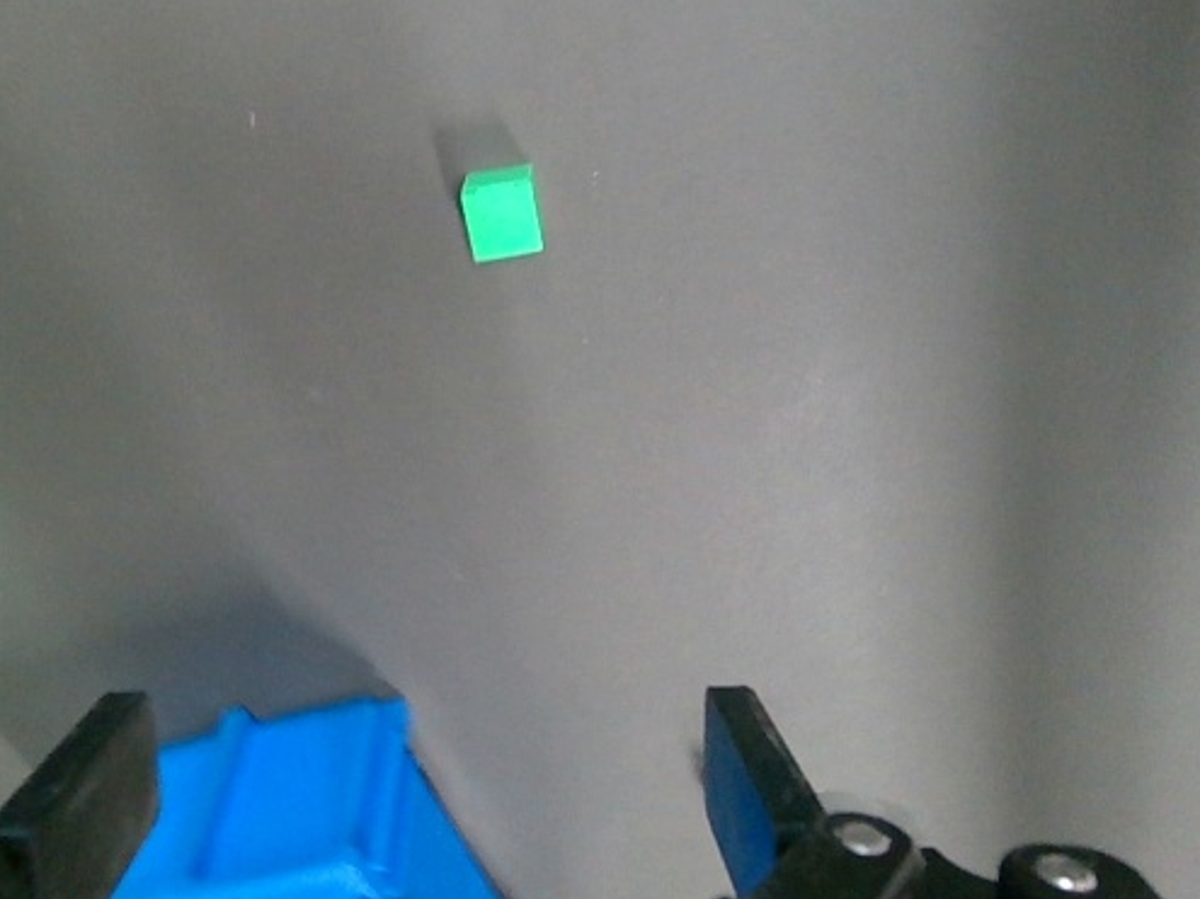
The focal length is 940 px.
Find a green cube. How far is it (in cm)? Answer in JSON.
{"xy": [498, 197], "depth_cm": 45.9}
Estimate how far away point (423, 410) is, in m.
0.55
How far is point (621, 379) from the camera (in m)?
0.54
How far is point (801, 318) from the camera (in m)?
0.51
